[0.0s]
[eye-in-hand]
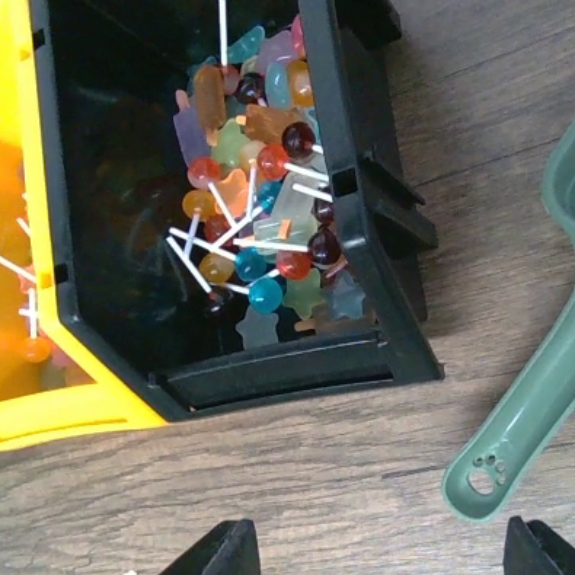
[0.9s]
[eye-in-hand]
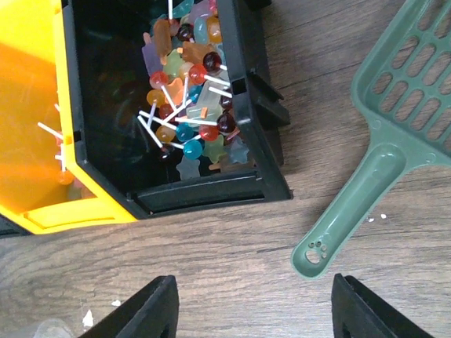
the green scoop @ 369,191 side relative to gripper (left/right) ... right
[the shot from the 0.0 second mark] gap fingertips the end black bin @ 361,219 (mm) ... 92
